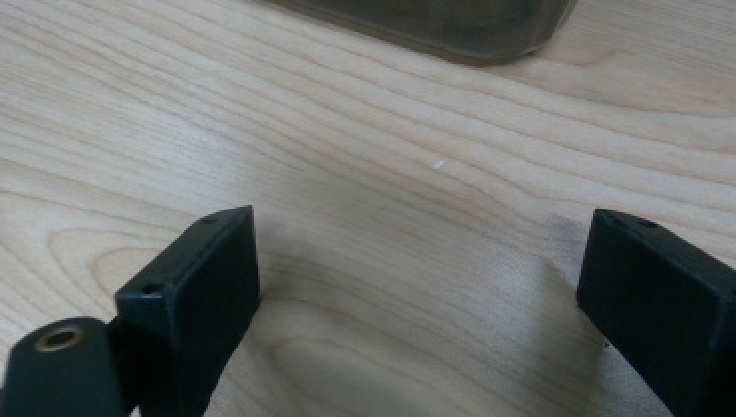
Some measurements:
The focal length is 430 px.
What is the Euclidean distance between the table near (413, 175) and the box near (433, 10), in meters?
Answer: roughly 0.057 m
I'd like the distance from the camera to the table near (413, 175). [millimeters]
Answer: Maybe 118 mm.
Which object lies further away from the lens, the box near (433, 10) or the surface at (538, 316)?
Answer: The box near (433, 10) sits farther back.
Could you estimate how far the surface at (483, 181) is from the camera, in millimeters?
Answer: Somewhere near 116 mm.
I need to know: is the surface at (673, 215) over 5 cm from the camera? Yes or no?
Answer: Yes.
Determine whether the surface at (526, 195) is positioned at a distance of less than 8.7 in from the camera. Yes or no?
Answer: Yes.
